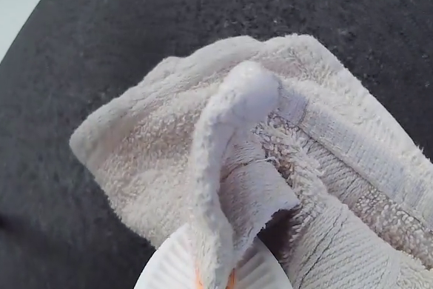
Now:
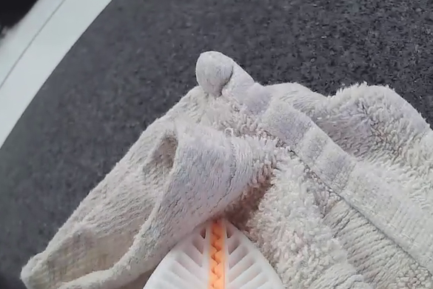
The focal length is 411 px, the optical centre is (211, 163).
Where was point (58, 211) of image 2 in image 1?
[54, 137]
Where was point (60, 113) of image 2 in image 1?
[39, 57]
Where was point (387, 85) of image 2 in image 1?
[307, 22]
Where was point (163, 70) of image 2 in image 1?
[132, 15]
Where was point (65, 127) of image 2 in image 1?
[47, 68]
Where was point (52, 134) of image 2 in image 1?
[36, 76]
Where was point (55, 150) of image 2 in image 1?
[42, 89]
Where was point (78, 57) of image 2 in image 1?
[47, 8]
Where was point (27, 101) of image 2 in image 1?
[0, 51]
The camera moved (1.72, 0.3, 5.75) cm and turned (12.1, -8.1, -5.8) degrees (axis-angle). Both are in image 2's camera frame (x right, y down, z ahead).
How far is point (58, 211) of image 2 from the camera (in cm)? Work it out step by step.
In image 1: (54, 137)
Lens distortion: too large to triangulate
Estimated depth ≈ 22.0 cm
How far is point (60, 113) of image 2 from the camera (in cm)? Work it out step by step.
In image 1: (39, 57)
Lens distortion: too large to triangulate
Estimated depth ≈ 27.7 cm
